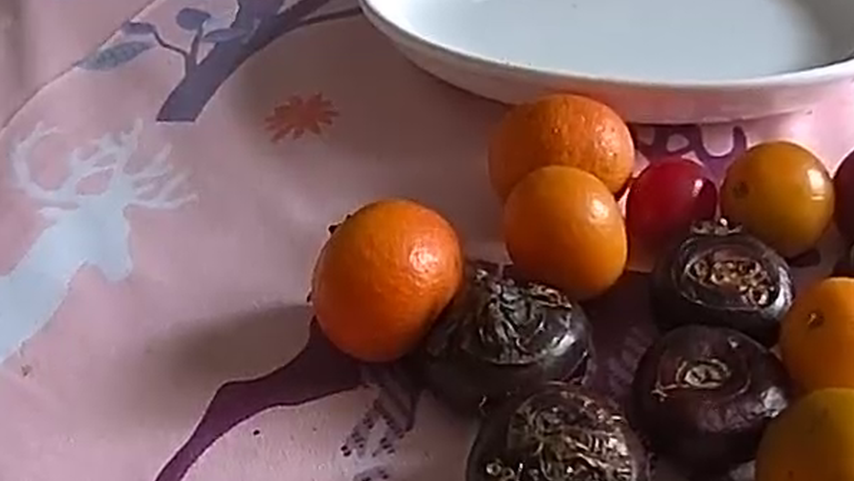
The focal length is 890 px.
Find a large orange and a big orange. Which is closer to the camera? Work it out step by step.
Large orange: at (388, 269), depth ≈ 22.5 cm
Big orange: at (563, 127), depth ≈ 26.6 cm
Depths: 22.5 < 26.6
Closer: large orange
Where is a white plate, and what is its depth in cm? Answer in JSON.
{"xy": [683, 10], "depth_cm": 41.1}
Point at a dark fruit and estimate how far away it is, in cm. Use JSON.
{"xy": [706, 392], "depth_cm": 21.6}
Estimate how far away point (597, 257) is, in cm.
24.6
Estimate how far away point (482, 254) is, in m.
0.283
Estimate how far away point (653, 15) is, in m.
0.408
